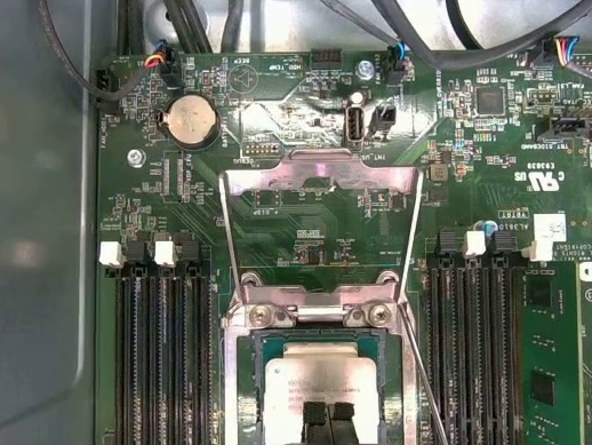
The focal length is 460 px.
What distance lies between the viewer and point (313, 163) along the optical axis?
0.18m

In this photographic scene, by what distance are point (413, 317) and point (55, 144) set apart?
148mm

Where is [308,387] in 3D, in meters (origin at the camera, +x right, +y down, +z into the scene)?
(0.005, 0.063, 0.169)

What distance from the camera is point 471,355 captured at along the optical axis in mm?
174

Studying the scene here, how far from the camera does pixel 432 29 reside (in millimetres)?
206

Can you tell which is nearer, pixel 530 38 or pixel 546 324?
pixel 546 324

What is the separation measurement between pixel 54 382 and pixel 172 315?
4.6 cm

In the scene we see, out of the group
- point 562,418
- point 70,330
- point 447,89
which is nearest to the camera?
point 562,418

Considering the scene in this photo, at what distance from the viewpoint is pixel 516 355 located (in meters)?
0.17

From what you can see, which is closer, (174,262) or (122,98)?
(174,262)

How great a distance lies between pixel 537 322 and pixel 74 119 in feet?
0.62

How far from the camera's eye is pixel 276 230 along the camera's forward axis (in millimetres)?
184

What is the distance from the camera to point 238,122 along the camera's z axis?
190 millimetres

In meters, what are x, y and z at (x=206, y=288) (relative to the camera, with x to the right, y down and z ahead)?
(-0.036, 0.026, 0.180)

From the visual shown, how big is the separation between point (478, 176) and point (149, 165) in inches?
5.31

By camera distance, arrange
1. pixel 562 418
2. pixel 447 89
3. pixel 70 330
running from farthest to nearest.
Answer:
pixel 447 89 → pixel 70 330 → pixel 562 418

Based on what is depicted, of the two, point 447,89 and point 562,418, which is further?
point 447,89

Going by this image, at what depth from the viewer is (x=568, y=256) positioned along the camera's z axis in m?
0.18

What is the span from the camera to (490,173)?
185 mm

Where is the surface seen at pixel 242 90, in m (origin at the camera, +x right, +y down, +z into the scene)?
(-0.022, -0.054, 0.191)

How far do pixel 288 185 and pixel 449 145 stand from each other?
68mm

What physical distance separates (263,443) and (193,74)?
151 mm

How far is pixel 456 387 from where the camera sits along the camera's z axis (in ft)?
0.57
